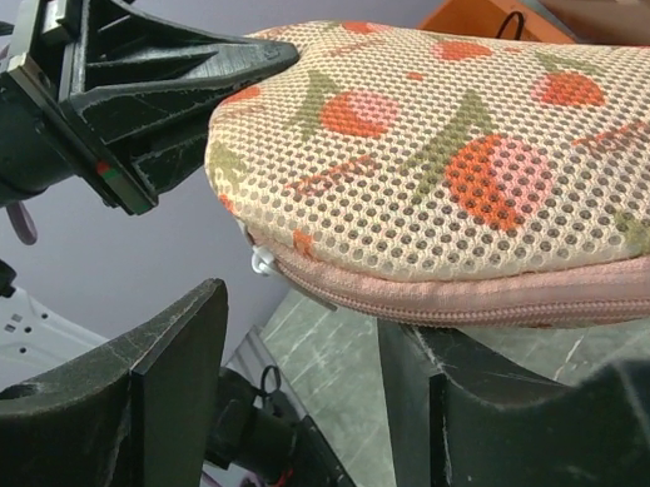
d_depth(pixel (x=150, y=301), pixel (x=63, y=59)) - 60.2 centimeters
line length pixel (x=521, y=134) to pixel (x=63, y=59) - 18.4 centimeters
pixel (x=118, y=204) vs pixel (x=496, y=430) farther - Pixel (x=118, y=204)
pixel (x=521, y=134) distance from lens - 12.6 centimeters
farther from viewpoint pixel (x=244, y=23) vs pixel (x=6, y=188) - Pixel (x=244, y=23)
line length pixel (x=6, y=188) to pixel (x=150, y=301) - 61.4 centimeters
